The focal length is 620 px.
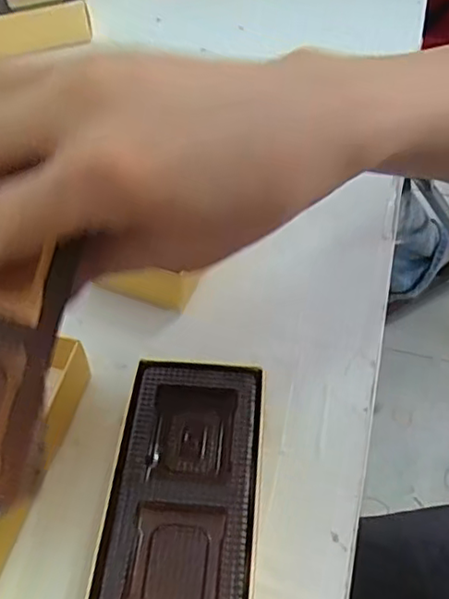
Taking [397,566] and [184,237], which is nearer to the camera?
[184,237]

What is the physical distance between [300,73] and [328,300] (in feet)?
0.458

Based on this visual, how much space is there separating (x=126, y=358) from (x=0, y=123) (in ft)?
0.487

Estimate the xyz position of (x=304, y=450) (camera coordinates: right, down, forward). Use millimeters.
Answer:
(36, 68, 274)

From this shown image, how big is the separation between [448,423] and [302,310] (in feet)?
2.809

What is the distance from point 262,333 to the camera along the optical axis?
306 millimetres

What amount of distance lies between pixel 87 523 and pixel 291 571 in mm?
89

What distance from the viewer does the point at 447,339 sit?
113.2cm

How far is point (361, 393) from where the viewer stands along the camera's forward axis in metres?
0.291

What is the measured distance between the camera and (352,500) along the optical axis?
0.261m

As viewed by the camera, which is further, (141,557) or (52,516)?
(52,516)

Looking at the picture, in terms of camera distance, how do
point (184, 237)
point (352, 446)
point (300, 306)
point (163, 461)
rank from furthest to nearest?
point (300, 306) > point (352, 446) > point (163, 461) > point (184, 237)

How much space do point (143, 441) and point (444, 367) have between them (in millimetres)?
1001

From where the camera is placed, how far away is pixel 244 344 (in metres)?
0.302

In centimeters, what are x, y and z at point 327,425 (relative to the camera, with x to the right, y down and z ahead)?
(4.8, 5.8, 28.2)

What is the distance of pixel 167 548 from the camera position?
0.739 feet

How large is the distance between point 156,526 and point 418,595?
212 mm

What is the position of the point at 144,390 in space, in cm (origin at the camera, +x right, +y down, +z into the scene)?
(-3.4, 3.9, 26.0)

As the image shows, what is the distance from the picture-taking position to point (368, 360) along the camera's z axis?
0.301 meters

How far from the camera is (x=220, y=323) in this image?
306mm

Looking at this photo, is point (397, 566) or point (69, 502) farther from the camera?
point (397, 566)

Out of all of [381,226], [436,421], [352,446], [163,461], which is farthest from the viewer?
[436,421]

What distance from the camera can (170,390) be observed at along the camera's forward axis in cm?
26.0
